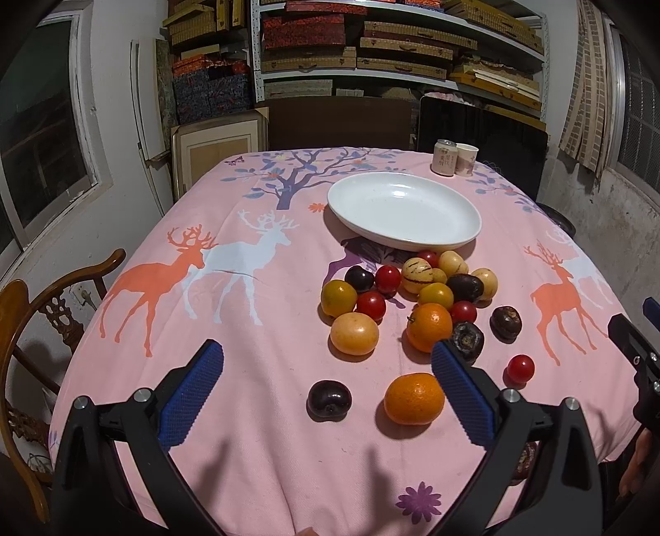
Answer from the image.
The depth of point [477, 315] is 0.253 meters.
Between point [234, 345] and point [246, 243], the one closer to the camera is point [234, 345].
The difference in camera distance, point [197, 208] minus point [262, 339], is 0.204 meters.
